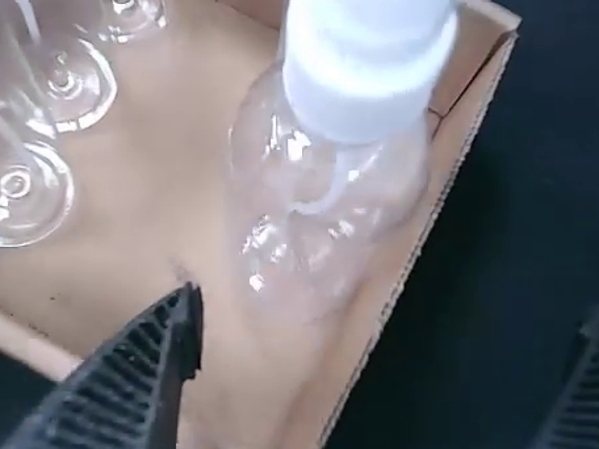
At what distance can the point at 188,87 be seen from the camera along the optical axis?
8.49 inches

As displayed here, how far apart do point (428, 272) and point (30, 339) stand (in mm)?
121

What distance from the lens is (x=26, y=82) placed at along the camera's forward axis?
0.208m

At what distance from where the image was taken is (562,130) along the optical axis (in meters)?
0.219

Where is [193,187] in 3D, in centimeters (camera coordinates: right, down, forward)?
(-3.6, -1.3, 20.2)

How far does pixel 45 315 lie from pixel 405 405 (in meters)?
0.114

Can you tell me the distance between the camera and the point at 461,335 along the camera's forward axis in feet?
0.624

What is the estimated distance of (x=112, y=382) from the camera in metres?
0.099

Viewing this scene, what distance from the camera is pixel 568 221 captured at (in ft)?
0.680

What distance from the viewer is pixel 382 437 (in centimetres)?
17.8

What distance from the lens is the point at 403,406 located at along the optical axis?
0.594 feet

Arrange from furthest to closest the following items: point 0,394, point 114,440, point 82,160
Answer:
point 82,160, point 0,394, point 114,440

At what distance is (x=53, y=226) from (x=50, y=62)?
63mm

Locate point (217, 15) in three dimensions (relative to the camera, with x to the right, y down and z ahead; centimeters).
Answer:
(-3.1, -7.9, 22.6)

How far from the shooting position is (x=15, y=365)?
0.577 ft

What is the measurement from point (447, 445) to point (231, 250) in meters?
0.088

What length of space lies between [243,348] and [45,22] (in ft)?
0.456

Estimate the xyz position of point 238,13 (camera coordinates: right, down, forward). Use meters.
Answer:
(-0.023, -0.080, 0.226)

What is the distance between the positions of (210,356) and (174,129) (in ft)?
0.265

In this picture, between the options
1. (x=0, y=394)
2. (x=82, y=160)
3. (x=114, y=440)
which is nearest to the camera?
(x=114, y=440)

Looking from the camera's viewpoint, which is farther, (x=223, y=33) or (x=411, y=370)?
(x=223, y=33)

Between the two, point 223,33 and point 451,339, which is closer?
point 451,339

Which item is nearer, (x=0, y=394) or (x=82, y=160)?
(x=0, y=394)
